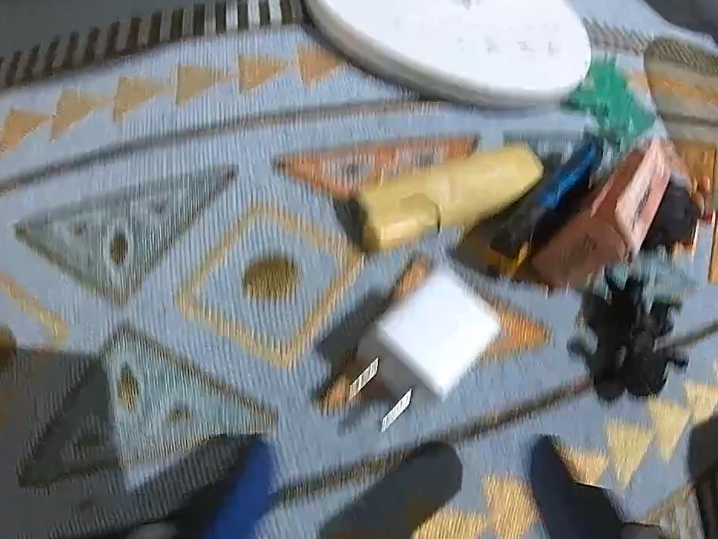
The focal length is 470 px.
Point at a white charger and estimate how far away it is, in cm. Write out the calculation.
Position in the image: (428, 339)
Edges: (382, 315), (454, 387)
Size in the image = √((454 - 382)² + (387 - 315)²) = 102 px
Physical size ≈ 2.7 cm
Distance = focal length × physical size / size in the image = 470 × 2.7 / 102 = 12.4 cm
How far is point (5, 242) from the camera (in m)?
0.12
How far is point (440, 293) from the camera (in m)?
0.13
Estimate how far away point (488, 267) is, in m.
0.17
